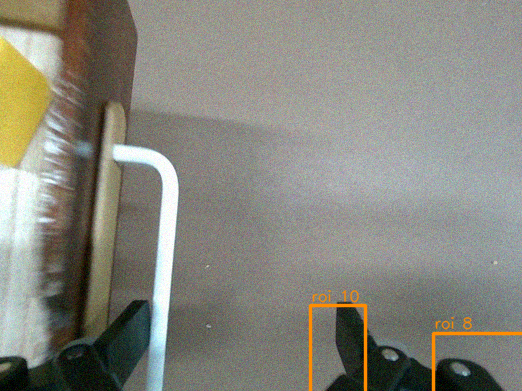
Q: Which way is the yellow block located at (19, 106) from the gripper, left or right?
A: Left.
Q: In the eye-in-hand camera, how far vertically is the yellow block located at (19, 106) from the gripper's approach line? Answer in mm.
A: Up: 109 millimeters.
